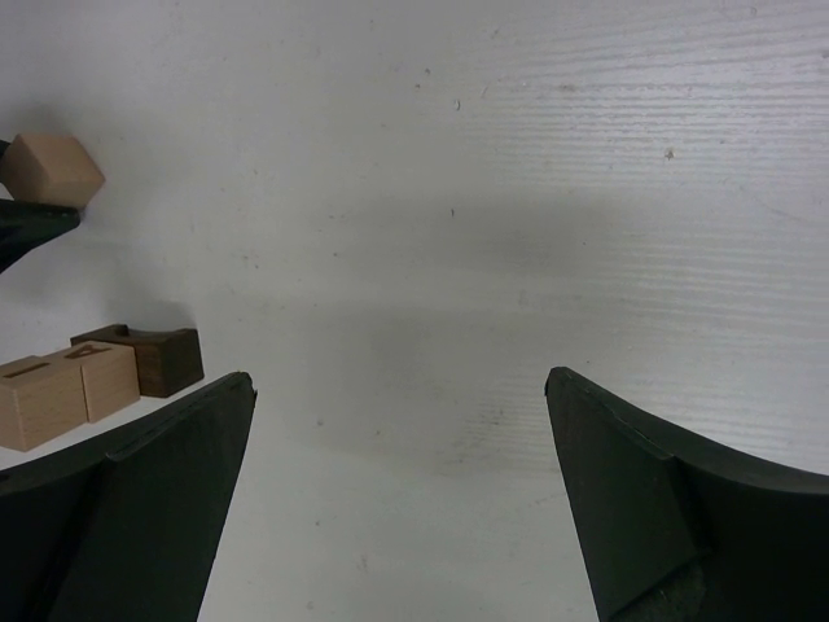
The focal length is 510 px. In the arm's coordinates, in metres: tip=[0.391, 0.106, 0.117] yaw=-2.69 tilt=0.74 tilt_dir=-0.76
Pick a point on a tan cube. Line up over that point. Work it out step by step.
Tan cube: pixel (44, 169)
Spot straight below the gripper: (466, 320)
Gap right in the image ~ -0.204 m
Gap up in the image ~ 0.072 m
Image right, in the arm's axes = (cos(yaw), sin(yaw)) = (cos(-2.69), sin(-2.69)) = (-0.900, -0.436)
Image up, in the arm's axes = (-sin(yaw), cos(yaw)) = (0.436, -0.900)
Move = gap right * image right + gap up * image up = -0.204 * (-0.900, -0.436) + 0.072 * (0.436, -0.900) = (0.215, 0.024) m
Target = tip + move = (0.391, 0.106) + (0.215, 0.024) = (0.606, 0.130) m
Length of the move = sqrt(0.215**2 + 0.024**2) = 0.216 m
Lined up to begin with (within 0.02 m)? 0.216 >= 0.02, so no
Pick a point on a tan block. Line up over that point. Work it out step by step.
Tan block: pixel (42, 391)
Spot straight below the gripper: (466, 320)
Gap right in the image ~ -0.164 m
Gap up in the image ~ -0.023 m
Image right, in the arm's axes = (cos(yaw), sin(yaw)) = (cos(-2.69), sin(-2.69)) = (-0.900, -0.436)
Image up, in the arm's axes = (-sin(yaw), cos(yaw)) = (0.436, -0.900)
Move = gap right * image right + gap up * image up = -0.164 * (-0.900, -0.436) + (-0.023) * (0.436, -0.900) = (0.138, 0.092) m
Target = tip + move = (0.391, 0.106) + (0.138, 0.092) = (0.529, 0.198) m
Length of the move = sqrt(0.138**2 + 0.092**2) = 0.166 m
Lined up to begin with (within 0.02 m)? 0.166 >= 0.02, so no
